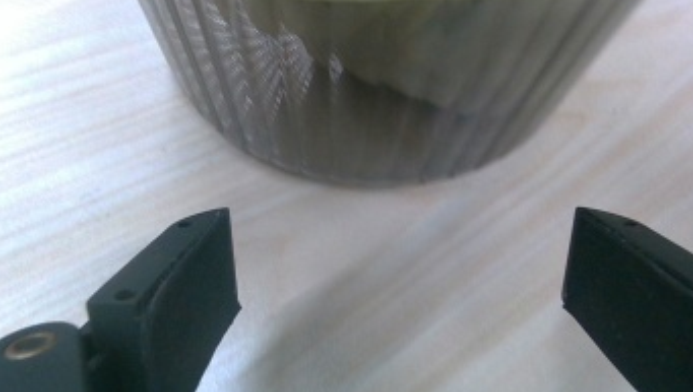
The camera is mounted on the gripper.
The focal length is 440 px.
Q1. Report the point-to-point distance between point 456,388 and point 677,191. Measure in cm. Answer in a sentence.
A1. They're about 12.0 centimeters apart.

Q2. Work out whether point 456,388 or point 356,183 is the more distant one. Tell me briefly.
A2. Looks like point 356,183.

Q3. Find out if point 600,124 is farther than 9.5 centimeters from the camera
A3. yes

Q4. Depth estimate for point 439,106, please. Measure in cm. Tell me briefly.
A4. Around 12.1 centimeters.

